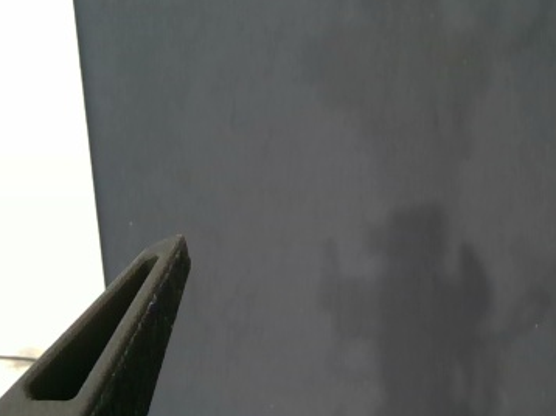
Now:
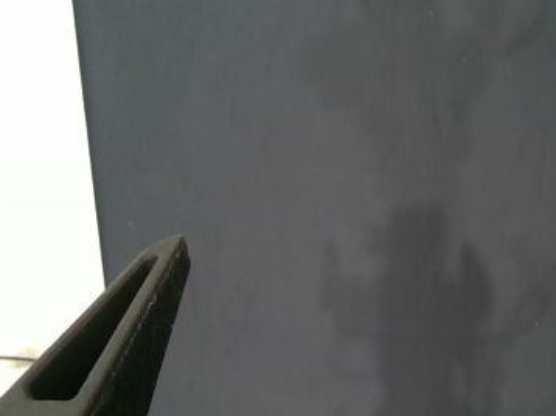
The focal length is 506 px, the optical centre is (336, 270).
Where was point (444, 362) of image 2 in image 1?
[444, 363]
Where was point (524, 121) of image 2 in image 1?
[524, 123]
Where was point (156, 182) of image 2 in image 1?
[156, 182]
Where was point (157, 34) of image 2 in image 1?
[158, 35]
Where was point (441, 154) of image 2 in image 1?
[442, 156]
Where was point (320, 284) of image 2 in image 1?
[320, 285]
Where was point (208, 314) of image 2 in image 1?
[208, 315]
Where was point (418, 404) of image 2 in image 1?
[418, 405]
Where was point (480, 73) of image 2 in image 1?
[481, 75]
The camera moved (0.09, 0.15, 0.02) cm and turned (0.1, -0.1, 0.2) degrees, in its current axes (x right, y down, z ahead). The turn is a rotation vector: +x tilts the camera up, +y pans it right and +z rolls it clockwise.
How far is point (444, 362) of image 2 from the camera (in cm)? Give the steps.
Same point in image 1: (444, 363)
Lens distortion: small
With the camera's turn undone = (444, 363) rotated by (-0.1, 0.1, -0.2) degrees = (445, 364)
Parallax in y = 364 - 362 = 2 px, too small to triangulate
Estimated depth ≈ 40.3 cm
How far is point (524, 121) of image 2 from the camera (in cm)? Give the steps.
Same point in image 1: (524, 123)
Lens distortion: small
With the camera's turn undone = (524, 123) rotated by (-0.1, 0.1, -0.2) degrees = (524, 123)
Parallax in y = 123 - 121 = 2 px, too small to triangulate
Estimated depth ≈ 37.0 cm
